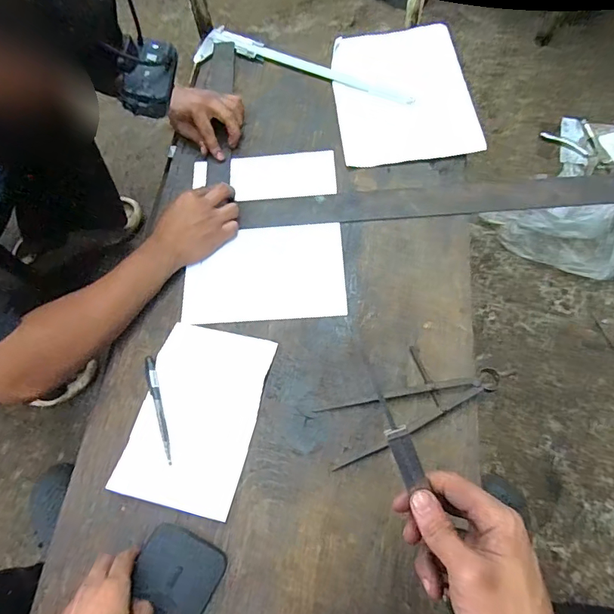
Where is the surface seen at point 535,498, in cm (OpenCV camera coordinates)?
(37.4, 31.2, 74.4)

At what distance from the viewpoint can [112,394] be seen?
56.0 centimetres

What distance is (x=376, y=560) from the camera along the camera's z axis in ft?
1.509

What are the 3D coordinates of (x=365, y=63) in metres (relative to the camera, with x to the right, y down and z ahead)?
(0.102, -0.423, 0.792)

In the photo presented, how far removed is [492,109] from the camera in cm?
119.9

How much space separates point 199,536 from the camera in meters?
0.474

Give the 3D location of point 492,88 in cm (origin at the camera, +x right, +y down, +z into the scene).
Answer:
(50.5, -59.7, 125.2)

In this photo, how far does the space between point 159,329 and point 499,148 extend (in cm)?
95.3

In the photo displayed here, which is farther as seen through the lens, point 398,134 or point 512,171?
point 512,171

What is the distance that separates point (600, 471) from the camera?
29.90 inches

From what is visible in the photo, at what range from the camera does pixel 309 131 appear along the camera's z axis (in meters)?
0.743

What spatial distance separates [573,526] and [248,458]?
0.565 m

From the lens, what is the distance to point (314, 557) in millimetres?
465

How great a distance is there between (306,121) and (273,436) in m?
0.512

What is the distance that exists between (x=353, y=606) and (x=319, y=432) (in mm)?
172

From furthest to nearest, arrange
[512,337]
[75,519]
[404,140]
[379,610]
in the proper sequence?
[512,337] → [404,140] → [75,519] → [379,610]

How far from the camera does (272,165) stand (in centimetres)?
71.0

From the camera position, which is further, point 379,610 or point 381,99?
point 381,99

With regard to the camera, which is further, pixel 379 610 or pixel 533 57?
pixel 533 57

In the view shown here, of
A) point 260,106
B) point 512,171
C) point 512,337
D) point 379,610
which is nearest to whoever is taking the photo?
point 379,610

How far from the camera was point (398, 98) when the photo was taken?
2.456ft

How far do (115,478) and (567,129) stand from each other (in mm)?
1206

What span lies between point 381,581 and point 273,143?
2.050 feet
